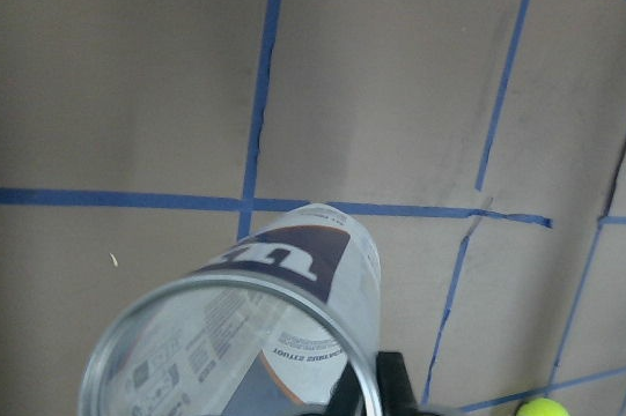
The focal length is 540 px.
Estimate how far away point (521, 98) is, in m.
0.51
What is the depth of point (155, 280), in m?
0.38
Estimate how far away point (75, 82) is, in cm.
31.0
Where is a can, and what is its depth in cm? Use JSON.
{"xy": [248, 340], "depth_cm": 22.1}
